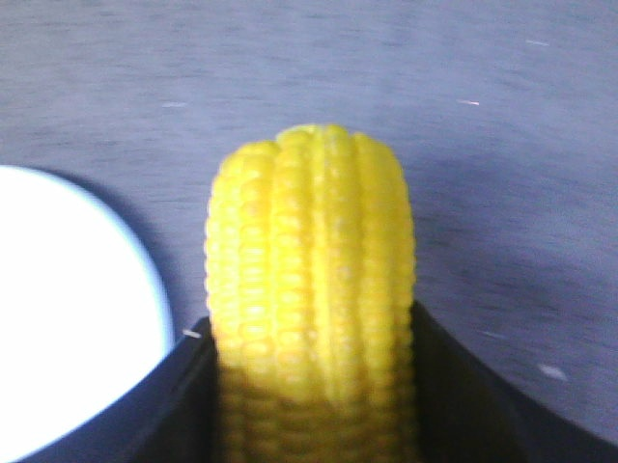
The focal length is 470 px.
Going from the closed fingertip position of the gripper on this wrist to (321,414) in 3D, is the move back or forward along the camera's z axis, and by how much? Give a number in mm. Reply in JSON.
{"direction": "back", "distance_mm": 27}

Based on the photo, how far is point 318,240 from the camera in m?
0.096

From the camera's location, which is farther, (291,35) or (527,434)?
(291,35)

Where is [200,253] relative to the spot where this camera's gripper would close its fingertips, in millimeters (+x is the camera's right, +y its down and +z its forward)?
(-59, -14, 135)

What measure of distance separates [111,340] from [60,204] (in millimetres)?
74

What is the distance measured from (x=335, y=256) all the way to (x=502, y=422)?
0.134 feet

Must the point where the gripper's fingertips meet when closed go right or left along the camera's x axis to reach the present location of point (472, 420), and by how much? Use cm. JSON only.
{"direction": "right", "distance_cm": 2.2}

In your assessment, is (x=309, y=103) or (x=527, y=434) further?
(x=309, y=103)

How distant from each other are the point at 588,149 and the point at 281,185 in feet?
0.718

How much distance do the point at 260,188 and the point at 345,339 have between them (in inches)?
1.40

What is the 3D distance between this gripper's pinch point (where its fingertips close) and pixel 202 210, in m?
0.155

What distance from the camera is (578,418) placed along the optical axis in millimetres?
234

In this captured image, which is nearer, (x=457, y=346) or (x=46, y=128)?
(x=457, y=346)

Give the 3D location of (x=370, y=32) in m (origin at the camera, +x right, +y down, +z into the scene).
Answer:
(0.036, -0.105, 0.267)

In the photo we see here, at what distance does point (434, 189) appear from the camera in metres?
0.253

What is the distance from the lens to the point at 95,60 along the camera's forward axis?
0.887 ft

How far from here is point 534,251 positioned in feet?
0.809

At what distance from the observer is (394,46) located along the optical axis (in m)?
0.265

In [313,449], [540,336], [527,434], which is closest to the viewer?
[527,434]

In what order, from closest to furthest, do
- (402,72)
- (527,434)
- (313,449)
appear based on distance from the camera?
(527,434) < (313,449) < (402,72)

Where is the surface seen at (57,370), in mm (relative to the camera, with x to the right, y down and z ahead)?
(-126, 77, 244)

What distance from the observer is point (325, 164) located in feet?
0.331

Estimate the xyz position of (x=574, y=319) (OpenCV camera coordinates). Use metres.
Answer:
(0.135, 0.050, 0.241)

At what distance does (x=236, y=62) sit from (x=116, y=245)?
11.9 centimetres

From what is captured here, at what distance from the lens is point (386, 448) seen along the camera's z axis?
92 millimetres

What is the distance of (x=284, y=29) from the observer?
26.9 cm

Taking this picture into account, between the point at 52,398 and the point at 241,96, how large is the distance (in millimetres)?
185
